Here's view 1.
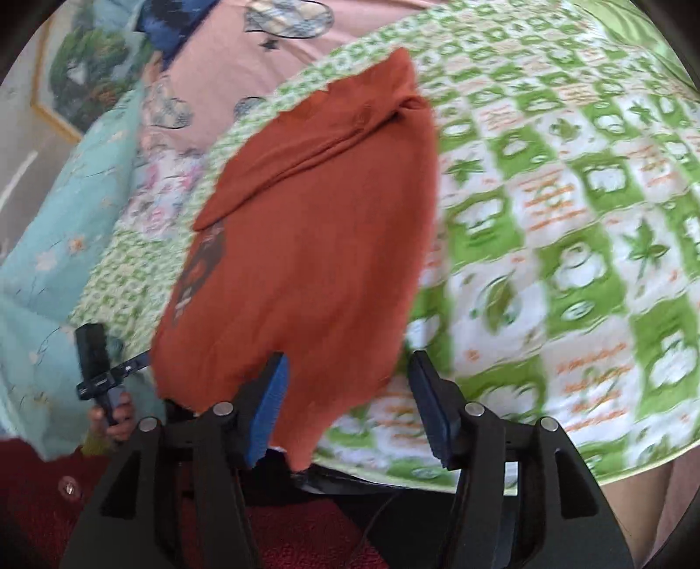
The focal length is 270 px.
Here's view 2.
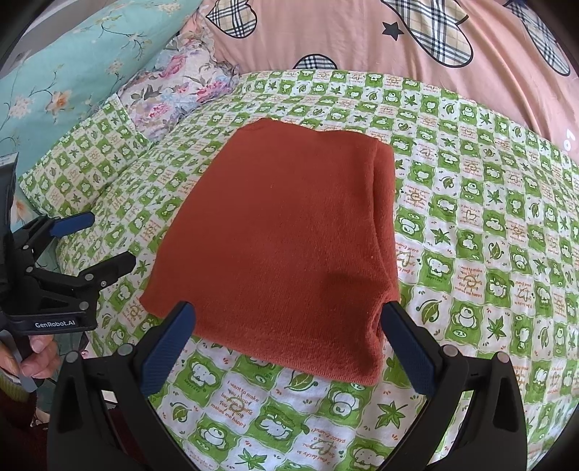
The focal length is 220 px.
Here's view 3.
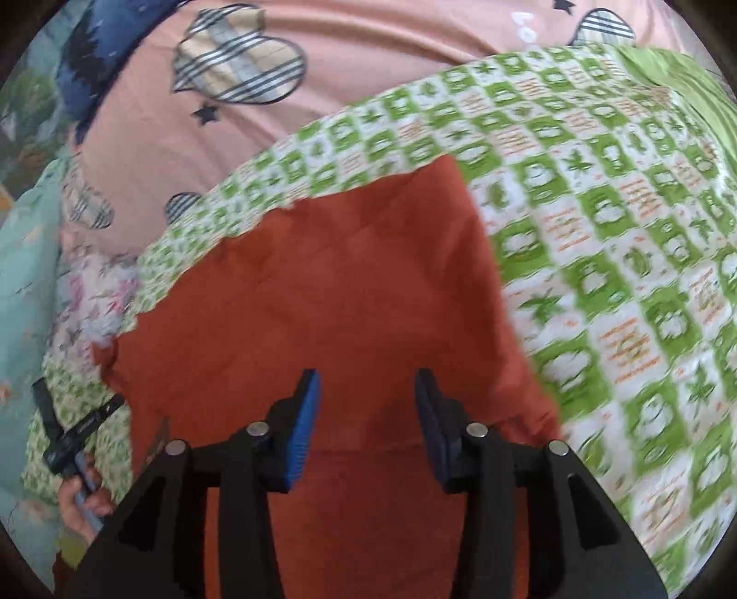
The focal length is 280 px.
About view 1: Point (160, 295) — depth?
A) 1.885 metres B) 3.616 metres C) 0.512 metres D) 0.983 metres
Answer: C) 0.512 metres
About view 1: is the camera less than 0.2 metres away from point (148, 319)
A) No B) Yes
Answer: A) No
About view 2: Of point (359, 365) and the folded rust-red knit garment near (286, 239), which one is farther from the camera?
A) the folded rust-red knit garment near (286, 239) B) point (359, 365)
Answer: A) the folded rust-red knit garment near (286, 239)
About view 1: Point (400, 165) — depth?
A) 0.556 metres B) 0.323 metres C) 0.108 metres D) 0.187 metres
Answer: D) 0.187 metres
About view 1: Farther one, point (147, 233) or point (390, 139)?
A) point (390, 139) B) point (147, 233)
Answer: B) point (147, 233)
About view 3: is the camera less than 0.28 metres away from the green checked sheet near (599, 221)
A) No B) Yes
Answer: B) Yes
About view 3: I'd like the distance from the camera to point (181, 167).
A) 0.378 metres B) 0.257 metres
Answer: A) 0.378 metres
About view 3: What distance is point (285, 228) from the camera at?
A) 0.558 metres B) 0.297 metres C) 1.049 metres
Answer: B) 0.297 metres
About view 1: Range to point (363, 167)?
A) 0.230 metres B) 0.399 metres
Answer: A) 0.230 metres
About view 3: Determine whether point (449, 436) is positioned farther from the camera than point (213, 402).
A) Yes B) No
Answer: B) No
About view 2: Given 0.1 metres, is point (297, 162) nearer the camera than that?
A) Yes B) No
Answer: B) No
